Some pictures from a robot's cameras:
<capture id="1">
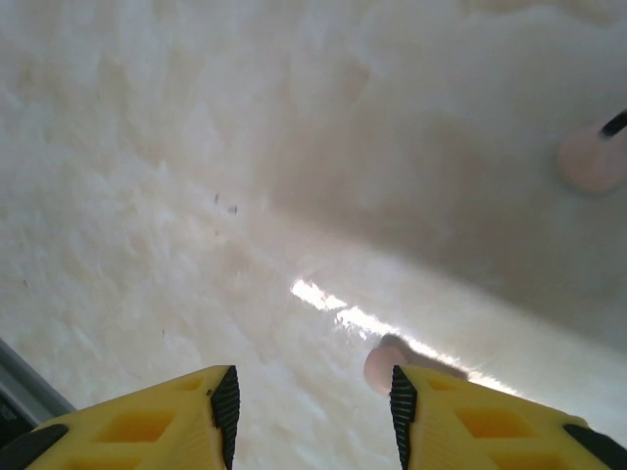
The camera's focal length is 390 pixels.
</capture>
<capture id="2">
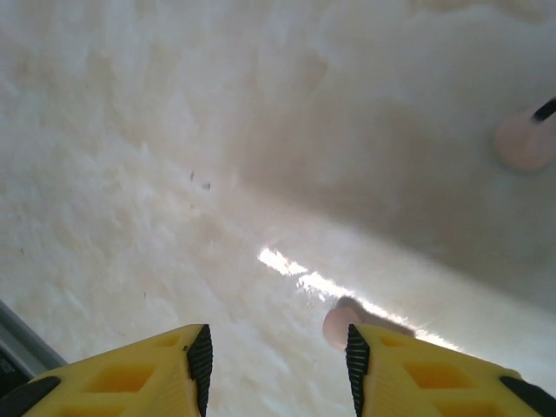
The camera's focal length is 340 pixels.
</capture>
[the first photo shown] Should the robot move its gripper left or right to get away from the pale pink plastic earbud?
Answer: Left.
